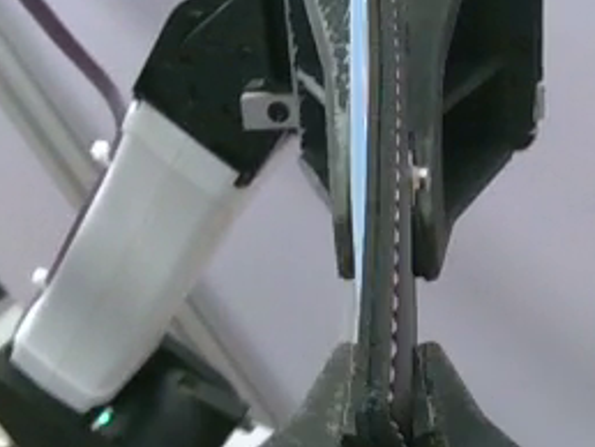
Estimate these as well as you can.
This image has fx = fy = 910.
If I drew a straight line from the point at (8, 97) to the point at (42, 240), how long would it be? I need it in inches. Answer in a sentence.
In the real scene, the point at (8, 97) and the point at (42, 240) are separated by 12.7 in, point to point.

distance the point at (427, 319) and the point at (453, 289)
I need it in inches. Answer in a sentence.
The distance from the point at (427, 319) to the point at (453, 289) is 1.4 in.

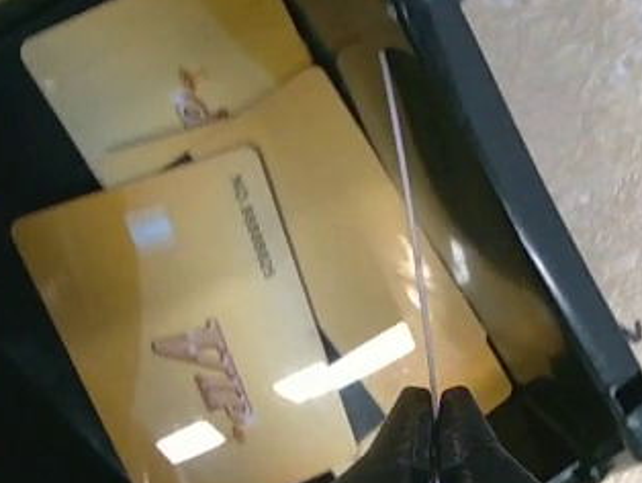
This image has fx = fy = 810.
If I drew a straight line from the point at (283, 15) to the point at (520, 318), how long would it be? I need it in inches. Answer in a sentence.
In the real scene, the point at (283, 15) and the point at (520, 318) are separated by 3.3 in, point to point.

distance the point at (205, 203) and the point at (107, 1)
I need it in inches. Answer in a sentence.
The distance from the point at (205, 203) to the point at (107, 1) is 1.8 in.

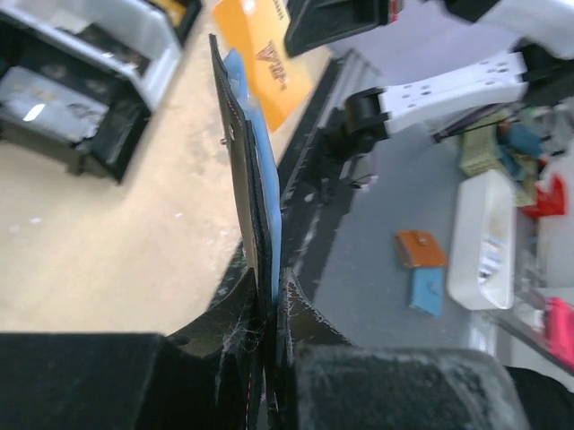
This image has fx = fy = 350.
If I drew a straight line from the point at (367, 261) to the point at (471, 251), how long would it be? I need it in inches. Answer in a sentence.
In the real scene, the point at (367, 261) and the point at (471, 251) are separated by 10.1 in, point to point.

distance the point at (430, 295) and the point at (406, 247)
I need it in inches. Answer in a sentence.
The distance from the point at (430, 295) to the point at (406, 247) is 4.2 in.

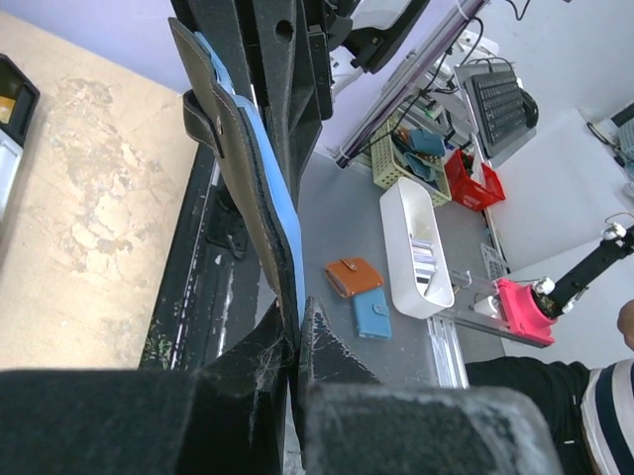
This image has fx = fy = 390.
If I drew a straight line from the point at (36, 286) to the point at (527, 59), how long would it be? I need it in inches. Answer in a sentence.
In the real scene, the point at (36, 286) and the point at (527, 59) are separated by 111.2 in, point to point.

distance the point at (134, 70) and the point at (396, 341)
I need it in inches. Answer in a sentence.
The distance from the point at (134, 70) to the point at (396, 341) is 30.4 in.

